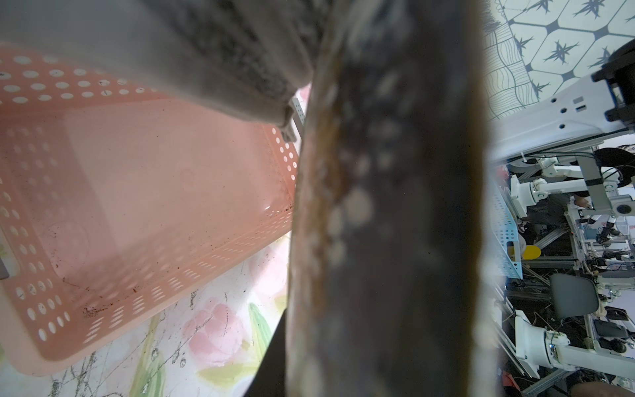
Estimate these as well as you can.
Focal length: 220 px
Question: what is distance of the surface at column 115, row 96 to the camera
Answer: around 0.240 metres

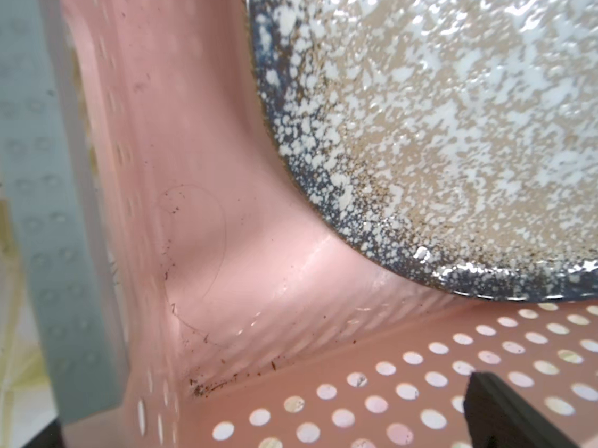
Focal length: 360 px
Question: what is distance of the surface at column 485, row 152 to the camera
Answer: around 0.149 metres

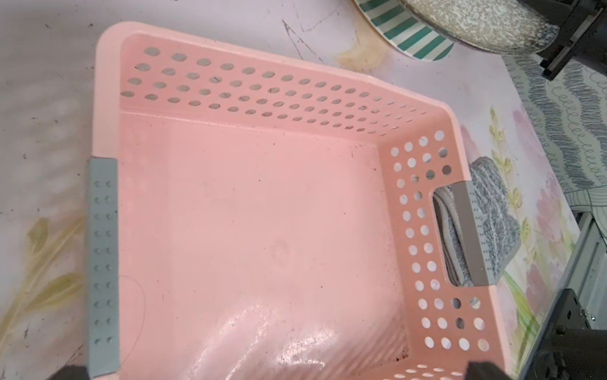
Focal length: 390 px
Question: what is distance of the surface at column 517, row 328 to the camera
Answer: around 0.493 metres

